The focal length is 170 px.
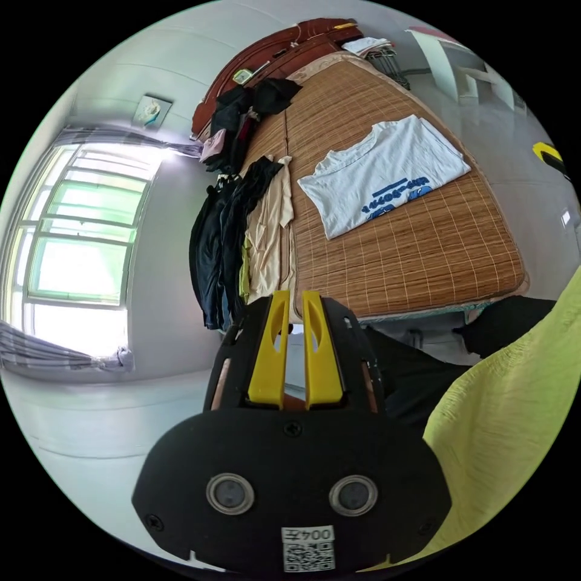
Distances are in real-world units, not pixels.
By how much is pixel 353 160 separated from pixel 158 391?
2101 mm

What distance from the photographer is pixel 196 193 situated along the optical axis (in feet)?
6.102

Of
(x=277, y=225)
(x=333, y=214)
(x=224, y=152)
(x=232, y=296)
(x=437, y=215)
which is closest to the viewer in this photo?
(x=437, y=215)

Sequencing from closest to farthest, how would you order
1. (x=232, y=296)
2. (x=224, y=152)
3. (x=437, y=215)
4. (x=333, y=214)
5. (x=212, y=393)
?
(x=212, y=393) → (x=437, y=215) → (x=333, y=214) → (x=232, y=296) → (x=224, y=152)

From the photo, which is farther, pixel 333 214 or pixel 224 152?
pixel 224 152

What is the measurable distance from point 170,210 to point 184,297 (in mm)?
1090

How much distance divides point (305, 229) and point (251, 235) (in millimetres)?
302

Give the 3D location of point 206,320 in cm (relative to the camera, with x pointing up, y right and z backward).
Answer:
(-17.7, -64.0, -115.9)

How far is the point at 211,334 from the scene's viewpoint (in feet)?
6.641

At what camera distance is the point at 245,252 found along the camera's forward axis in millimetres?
887

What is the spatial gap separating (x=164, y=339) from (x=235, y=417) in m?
2.129

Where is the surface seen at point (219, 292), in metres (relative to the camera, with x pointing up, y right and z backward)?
(0.023, -0.444, -0.967)

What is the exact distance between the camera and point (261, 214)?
0.816 m

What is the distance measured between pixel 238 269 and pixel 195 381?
137.6cm

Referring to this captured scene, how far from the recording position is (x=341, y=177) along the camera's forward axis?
594 mm

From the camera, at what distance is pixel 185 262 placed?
5.797ft

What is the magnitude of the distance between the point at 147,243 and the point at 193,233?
39.05 inches

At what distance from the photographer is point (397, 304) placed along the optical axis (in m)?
0.435

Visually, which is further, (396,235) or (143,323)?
(143,323)

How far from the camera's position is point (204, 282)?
1.040m

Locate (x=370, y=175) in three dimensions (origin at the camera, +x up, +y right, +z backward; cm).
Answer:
(46.2, 29.3, -51.7)

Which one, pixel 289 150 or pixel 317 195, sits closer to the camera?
pixel 317 195

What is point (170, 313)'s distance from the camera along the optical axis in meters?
1.638
